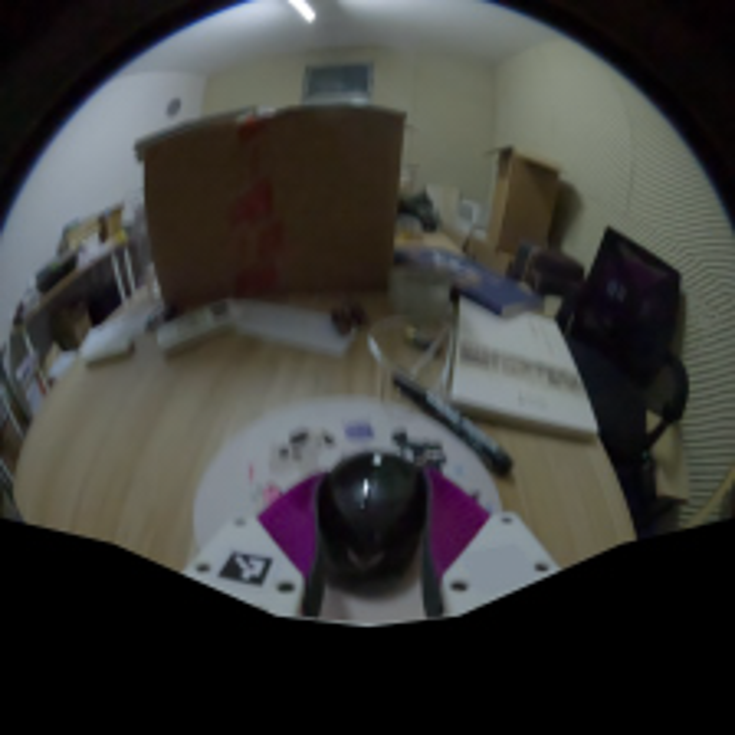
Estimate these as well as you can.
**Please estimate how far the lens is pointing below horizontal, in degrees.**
approx. 39 deg

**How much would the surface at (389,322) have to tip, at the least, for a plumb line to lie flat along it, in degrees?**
approx. 90 deg

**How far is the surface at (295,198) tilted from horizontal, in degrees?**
approx. 89 deg

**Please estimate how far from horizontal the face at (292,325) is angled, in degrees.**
approx. 1 deg

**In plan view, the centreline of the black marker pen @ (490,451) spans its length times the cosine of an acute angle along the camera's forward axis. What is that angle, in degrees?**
approx. 40 deg

